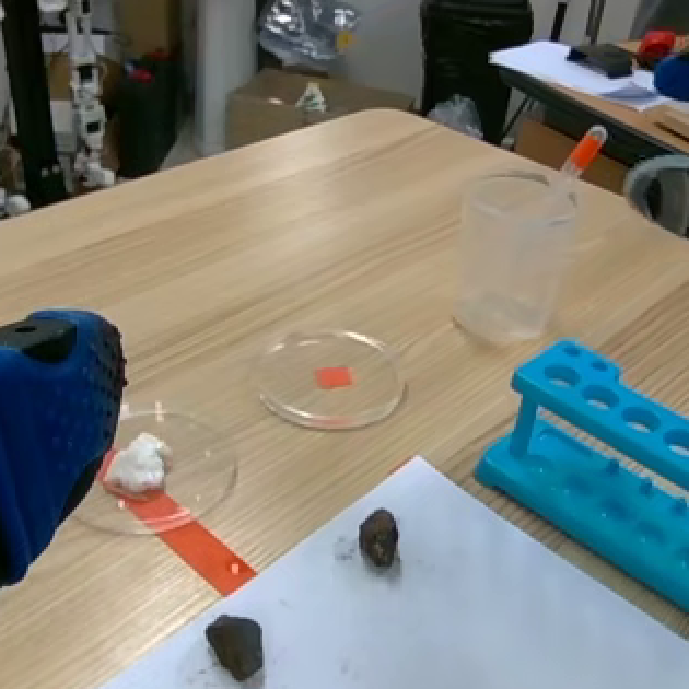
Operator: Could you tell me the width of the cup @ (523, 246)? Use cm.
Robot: approximately 7 cm
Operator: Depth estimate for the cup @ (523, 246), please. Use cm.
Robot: approximately 52 cm
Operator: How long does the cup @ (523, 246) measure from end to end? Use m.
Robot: approximately 0.11 m
